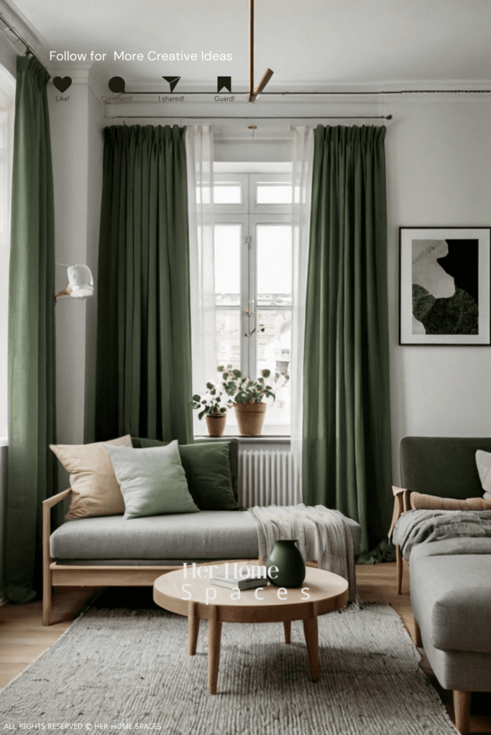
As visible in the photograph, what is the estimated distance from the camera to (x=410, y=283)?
4.14 metres

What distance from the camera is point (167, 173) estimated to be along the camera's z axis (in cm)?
410

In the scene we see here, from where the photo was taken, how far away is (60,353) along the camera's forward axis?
3.89 meters

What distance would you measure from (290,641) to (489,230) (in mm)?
2850

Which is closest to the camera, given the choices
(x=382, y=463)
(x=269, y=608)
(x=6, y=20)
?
(x=269, y=608)

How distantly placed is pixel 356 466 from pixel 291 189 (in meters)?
1.93

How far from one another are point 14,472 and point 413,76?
3371 mm

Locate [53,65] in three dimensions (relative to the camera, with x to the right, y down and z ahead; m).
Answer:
(-1.15, -1.80, 3.81)

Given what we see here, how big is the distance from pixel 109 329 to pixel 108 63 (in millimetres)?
1610

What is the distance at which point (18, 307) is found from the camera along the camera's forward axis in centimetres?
330

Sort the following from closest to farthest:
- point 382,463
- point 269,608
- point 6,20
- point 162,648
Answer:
point 269,608 < point 162,648 < point 6,20 < point 382,463

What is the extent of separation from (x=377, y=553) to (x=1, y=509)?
2247 millimetres

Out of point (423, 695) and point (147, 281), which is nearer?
point (423, 695)

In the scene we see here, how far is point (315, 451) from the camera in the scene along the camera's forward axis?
407cm

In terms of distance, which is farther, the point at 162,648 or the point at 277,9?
the point at 277,9

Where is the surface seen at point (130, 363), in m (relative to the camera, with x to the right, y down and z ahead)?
(-0.73, -0.02, 4.03)

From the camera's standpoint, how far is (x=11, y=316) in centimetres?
329

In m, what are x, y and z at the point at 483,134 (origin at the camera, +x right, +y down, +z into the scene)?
(1.54, -1.51, 4.13)

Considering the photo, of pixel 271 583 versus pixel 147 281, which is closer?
pixel 271 583

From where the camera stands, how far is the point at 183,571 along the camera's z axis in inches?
104

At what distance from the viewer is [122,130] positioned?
4.14 m

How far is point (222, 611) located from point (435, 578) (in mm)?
763

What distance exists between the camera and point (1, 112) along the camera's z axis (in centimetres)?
347
